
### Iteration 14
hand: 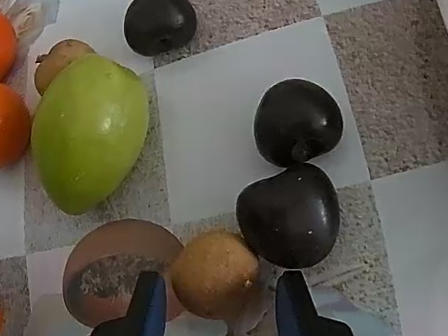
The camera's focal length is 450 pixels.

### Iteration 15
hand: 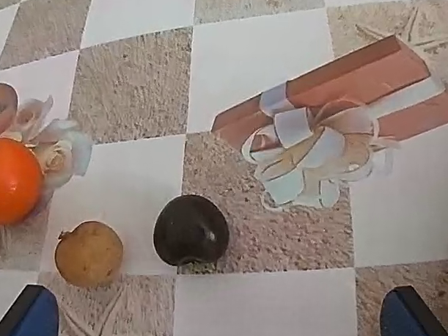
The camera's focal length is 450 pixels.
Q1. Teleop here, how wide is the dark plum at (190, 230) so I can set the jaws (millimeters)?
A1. 27 millimeters.

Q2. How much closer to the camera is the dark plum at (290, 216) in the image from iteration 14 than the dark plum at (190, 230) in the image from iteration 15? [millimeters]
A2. 39 millimeters.

